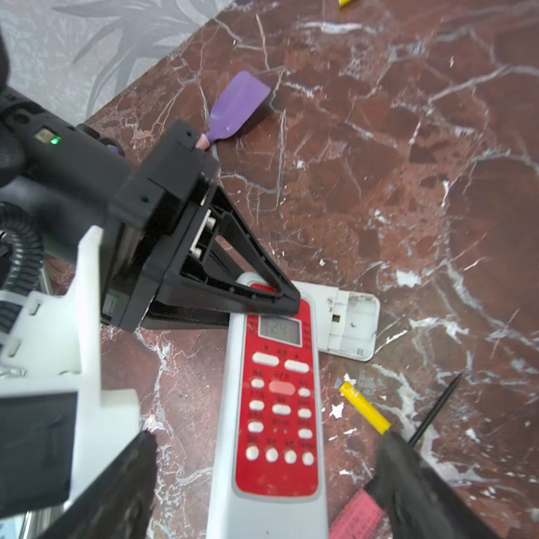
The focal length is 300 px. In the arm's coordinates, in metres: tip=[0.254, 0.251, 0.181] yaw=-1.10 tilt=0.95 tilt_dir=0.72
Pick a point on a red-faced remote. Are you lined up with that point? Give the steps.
Red-faced remote: pixel (275, 396)
Where the gripper would land if it went straight down: (296, 438)
Error right in the picture ≈ -0.008 m
Error up in the picture ≈ 0.017 m
Picture right, in the arm's axes = (cos(yaw), sin(yaw)) = (cos(-1.10), sin(-1.10)) = (0.454, -0.891)
Picture up, in the arm's axes = (-sin(yaw), cos(yaw)) = (0.891, 0.454)
Move = error right · picture right + error up · picture up = -0.008 · (0.454, -0.891) + 0.017 · (0.891, 0.454) = (0.012, 0.015) m
Target = tip + move = (0.254, 0.251) + (0.012, 0.015) = (0.266, 0.266) m
Length of the move = √(0.012² + 0.015²) = 0.019 m
Lined up (within 0.02 m)? 0.019 < 0.02, so yes
